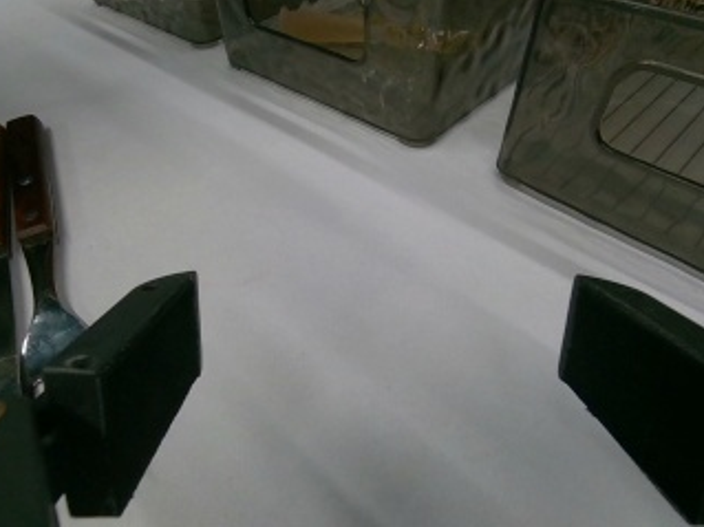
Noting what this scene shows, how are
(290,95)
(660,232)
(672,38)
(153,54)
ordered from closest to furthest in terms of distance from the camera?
(672,38), (660,232), (290,95), (153,54)

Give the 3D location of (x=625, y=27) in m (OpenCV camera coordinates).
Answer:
(0.082, -0.071, 0.146)

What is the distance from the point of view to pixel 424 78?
0.204 metres

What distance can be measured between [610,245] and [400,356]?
9.4 centimetres

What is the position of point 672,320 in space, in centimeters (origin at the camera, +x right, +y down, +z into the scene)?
(5.0, 0.9, 7.7)

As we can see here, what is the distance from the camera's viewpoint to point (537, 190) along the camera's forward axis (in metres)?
0.199

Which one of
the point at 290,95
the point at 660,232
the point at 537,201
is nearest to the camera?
the point at 660,232

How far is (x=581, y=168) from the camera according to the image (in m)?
0.180

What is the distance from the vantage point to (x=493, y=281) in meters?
0.173

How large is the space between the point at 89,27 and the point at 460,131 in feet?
0.955

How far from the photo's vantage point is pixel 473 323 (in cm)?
16.1

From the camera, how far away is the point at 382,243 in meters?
0.187

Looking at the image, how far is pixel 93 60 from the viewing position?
1.006 feet

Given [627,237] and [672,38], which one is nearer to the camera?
[672,38]

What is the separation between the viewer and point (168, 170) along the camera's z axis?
222mm

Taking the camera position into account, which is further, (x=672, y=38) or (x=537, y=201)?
(x=537, y=201)

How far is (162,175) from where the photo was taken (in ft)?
0.725

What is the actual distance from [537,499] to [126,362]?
108mm

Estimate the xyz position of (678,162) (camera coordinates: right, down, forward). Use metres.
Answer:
(0.138, -0.043, 0.207)

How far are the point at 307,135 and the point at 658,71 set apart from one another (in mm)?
146

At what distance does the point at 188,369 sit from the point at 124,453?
0.024 m

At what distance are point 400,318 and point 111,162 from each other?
16.5 cm
